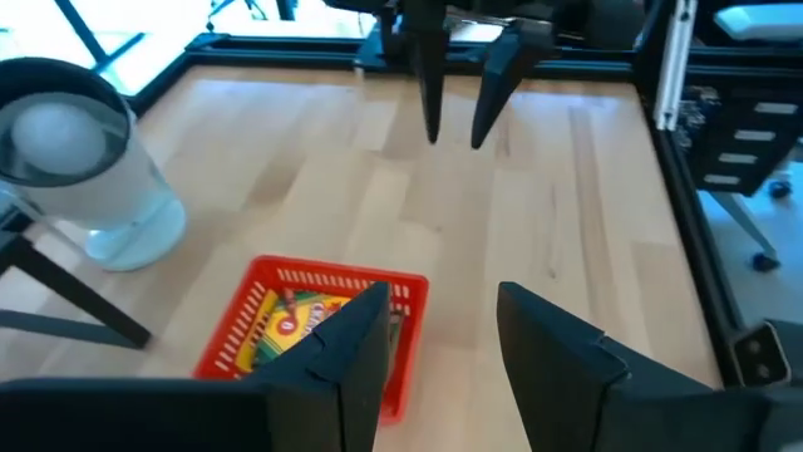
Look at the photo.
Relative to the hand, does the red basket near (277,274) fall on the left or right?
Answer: My answer: left.
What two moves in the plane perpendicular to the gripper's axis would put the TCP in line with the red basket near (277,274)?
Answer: Move the gripper 12.2 centimeters to the left and 10.1 centimeters down.
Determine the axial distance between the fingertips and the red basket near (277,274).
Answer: 22.1 centimeters along the approach axis.
